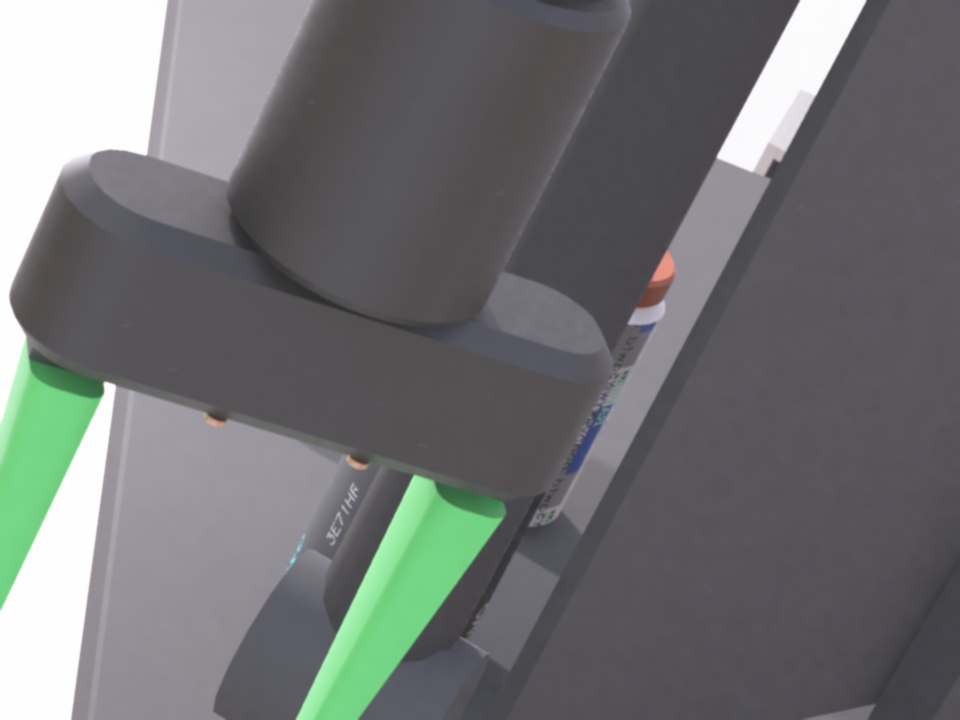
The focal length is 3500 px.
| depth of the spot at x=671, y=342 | 1.8m |
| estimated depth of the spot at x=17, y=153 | 3.8m |
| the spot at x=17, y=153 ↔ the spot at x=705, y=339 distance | 2.7m |
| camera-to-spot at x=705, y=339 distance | 1.2m |
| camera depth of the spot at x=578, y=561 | 1.2m |
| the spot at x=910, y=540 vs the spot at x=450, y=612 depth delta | 0.2m |
